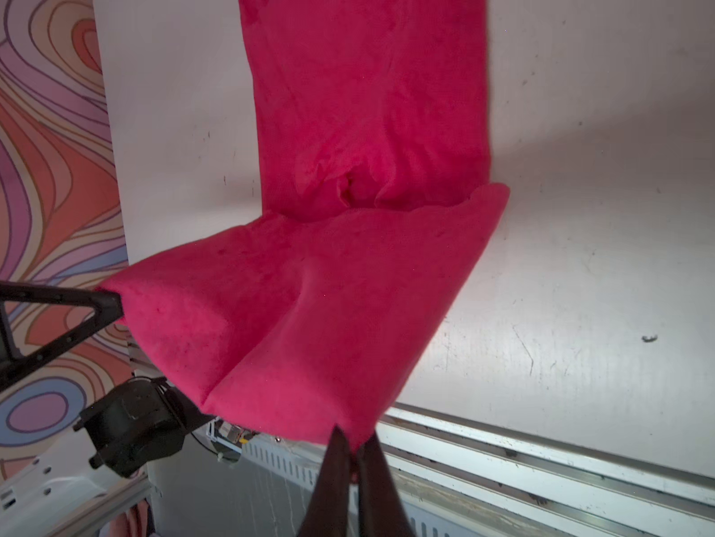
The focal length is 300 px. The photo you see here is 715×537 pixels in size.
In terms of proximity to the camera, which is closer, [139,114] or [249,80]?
[249,80]

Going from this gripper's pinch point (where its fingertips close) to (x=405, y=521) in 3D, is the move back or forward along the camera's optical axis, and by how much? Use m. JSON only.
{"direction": "back", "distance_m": 0.035}

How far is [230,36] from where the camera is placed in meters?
0.362

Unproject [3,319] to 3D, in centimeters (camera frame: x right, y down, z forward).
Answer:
(-22.7, 3.0, 18.8)

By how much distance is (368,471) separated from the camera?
0.072 metres

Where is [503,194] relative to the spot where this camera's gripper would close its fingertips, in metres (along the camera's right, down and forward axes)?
(0.108, -0.100, 0.123)

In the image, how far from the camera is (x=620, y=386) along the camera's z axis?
0.203 m

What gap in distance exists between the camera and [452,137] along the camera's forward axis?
24.0cm

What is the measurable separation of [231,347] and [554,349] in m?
0.221

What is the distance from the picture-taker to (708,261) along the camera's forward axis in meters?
0.175

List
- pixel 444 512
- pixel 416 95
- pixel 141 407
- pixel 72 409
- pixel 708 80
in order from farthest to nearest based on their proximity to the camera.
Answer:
pixel 72 409
pixel 141 407
pixel 444 512
pixel 416 95
pixel 708 80

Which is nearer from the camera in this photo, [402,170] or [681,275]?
[681,275]

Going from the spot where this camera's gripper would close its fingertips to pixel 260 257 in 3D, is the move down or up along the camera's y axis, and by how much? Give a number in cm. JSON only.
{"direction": "up", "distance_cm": 5.8}

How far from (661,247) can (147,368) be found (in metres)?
0.745

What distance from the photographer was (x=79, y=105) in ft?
1.839

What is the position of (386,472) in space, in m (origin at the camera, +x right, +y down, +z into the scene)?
(0.007, 0.045, 0.071)

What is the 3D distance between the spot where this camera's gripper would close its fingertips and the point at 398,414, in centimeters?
22.2

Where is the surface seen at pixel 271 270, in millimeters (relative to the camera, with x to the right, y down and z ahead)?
(-63, 1, 220)

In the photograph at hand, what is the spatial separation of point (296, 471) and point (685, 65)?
1.587ft

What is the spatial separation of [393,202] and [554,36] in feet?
0.492

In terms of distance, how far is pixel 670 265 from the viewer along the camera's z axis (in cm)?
18.3

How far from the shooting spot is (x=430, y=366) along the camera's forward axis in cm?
27.3

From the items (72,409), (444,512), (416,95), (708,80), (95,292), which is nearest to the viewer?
(708,80)

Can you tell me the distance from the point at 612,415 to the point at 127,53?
2.527 feet

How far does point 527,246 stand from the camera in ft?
0.727

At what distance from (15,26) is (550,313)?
2.844ft

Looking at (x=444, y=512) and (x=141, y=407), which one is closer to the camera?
(x=444, y=512)
